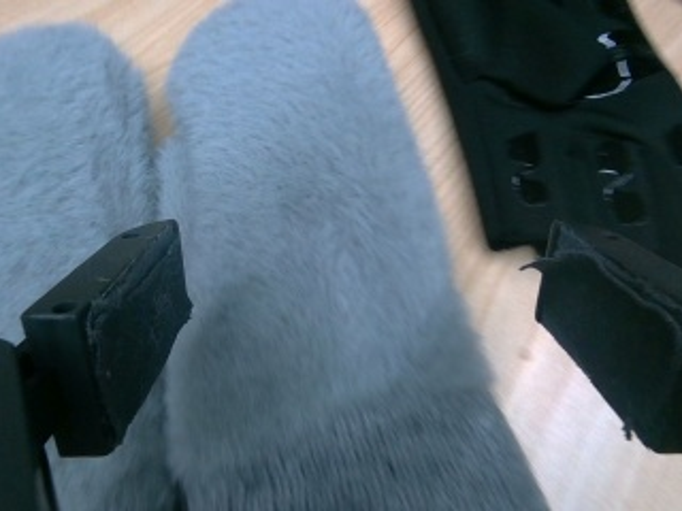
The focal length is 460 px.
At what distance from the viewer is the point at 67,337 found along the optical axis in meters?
0.065

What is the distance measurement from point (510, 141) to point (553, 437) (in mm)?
98

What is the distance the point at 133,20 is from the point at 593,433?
238 millimetres

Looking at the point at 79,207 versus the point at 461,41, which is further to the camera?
the point at 461,41

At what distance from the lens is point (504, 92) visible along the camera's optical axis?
0.173m

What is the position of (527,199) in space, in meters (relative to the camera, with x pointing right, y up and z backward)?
(0.062, 0.019, -0.154)

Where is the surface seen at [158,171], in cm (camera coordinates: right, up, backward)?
(-5.8, 2.7, -14.5)

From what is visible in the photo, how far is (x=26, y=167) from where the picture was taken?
13.0 cm

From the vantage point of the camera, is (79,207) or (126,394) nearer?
(126,394)

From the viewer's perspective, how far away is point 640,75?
0.579 ft

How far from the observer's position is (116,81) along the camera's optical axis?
14.9 centimetres

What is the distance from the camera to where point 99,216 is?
128 mm

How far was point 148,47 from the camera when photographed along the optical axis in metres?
0.194

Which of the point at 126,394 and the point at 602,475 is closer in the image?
the point at 126,394

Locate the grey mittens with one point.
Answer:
[307,265]

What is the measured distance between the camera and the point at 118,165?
139 millimetres

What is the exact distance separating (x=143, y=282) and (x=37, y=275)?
55mm

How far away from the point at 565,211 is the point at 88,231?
14.6cm
